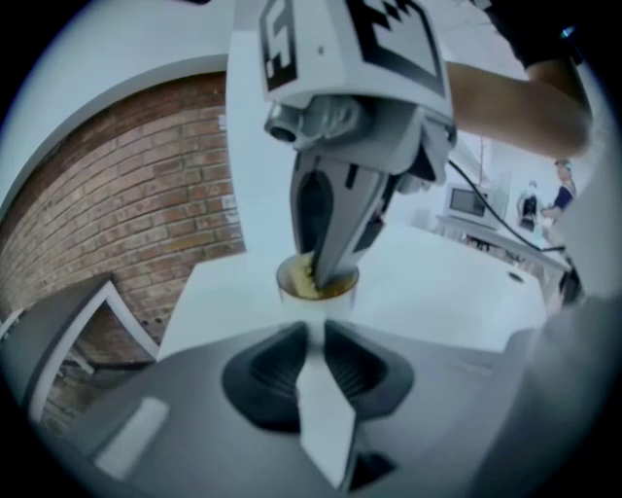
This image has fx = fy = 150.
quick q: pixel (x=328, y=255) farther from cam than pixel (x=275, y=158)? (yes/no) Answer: no
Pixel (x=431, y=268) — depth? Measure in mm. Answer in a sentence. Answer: Measured from the camera, pixel (x=431, y=268) is 278 mm away.
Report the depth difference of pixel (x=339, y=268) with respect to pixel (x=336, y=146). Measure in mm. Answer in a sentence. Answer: The extra depth of pixel (x=339, y=268) over pixel (x=336, y=146) is 28 mm.
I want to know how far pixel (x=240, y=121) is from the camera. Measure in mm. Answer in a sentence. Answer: From the viewpoint of this photo, pixel (x=240, y=121) is 275 mm away.
